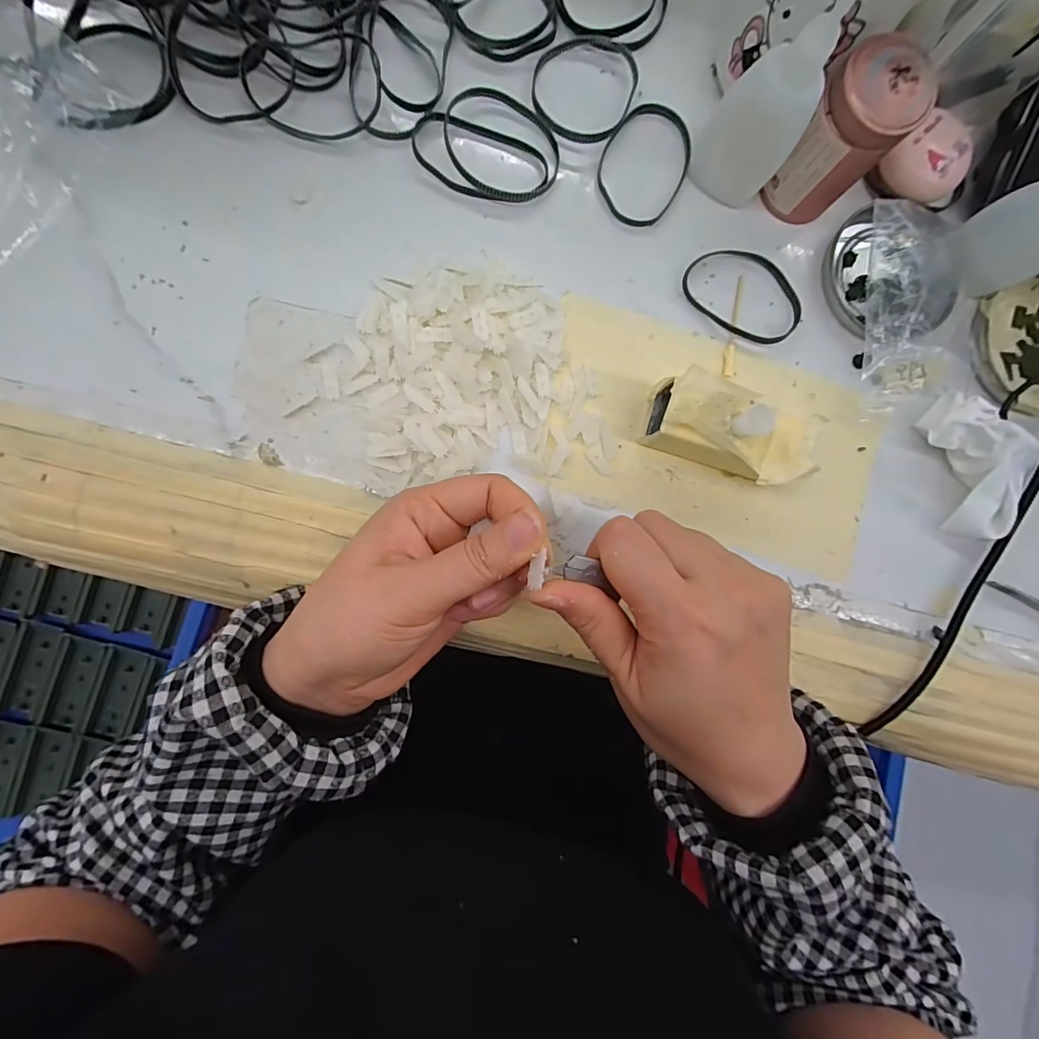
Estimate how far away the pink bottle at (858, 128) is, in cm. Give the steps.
Edges: (762, 200), (924, 52)
Real span ≈ 11.2 cm
Span in pixels = √((924 − 762)² + (200 − 52)²) = 219 px
Focal length ≈ 470 px
Depth = focal length × real span / span in pixels = 470 × 11.2 / 219 = 24.0 cm
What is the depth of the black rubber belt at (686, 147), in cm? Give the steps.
Edges: (643, 103), (643, 228)
Real span ≈ 7.0 cm
Span in pixels = 228 − 103 = 125 px
Depth = focal length × real span / span in pixels = 470 × 7.0 / 125 = 26.3 cm
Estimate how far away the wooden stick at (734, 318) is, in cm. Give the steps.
Edges: (739, 276), (727, 378)
Real span ≈ 5.9 cm
Span in pixels = √((739 − 727)² + (378 − 276)²) = 103 px
Depth = focal length × real span / span in pixels = 470 × 5.9 / 103 = 26.9 cm
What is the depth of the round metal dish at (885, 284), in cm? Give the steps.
Edges: (909, 203), (910, 335)
Real span ≈ 7.5 cm
Span in pixels = √((910 − 909)² + (335 − 203)²) = 132 px
Depth = focal length × real span / span in pixels = 470 × 7.5 / 132 = 26.7 cm
